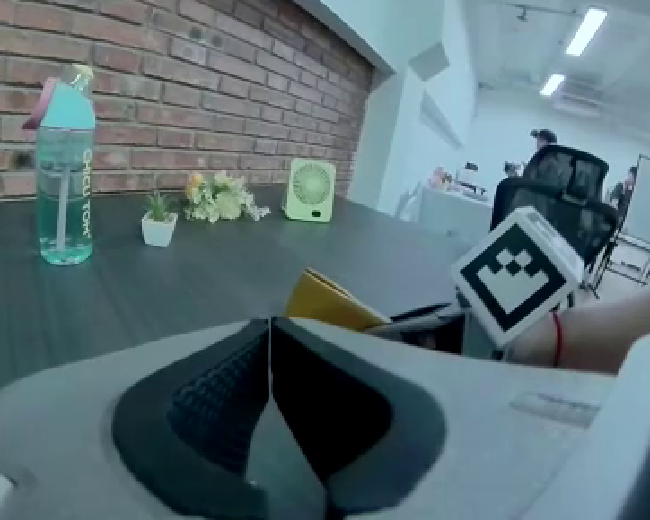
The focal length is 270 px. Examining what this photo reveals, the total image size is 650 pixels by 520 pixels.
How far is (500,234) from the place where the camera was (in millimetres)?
179

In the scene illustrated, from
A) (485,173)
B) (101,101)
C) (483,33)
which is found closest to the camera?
(101,101)

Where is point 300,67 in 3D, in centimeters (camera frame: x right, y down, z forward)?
(-7.1, -72.4, 85.1)

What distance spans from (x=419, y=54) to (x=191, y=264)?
1531mm

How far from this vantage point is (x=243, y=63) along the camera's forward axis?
64.8cm

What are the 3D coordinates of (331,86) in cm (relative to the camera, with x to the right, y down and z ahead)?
(5.3, -77.2, 106.3)

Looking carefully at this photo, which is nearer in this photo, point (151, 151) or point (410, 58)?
point (151, 151)

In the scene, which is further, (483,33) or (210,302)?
(483,33)

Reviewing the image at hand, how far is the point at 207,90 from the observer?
600 millimetres

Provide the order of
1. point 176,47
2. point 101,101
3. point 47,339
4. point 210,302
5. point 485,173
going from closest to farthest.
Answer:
point 47,339
point 210,302
point 101,101
point 176,47
point 485,173

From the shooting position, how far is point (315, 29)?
0.816 meters

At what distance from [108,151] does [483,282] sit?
0.715 meters

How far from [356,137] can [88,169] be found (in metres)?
1.434

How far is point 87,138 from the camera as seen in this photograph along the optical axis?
0.237 m

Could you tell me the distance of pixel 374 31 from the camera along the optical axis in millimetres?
936

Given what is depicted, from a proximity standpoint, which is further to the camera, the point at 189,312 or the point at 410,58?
the point at 410,58

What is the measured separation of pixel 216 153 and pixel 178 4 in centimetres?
44.0

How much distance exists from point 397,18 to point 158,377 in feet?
5.564

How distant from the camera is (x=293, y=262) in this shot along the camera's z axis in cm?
50.4

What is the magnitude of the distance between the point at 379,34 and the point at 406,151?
795 millimetres

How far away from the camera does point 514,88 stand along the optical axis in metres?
4.413

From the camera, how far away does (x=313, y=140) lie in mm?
1127

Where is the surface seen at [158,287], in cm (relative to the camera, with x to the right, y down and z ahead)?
(-21.9, 4.7, 33.0)
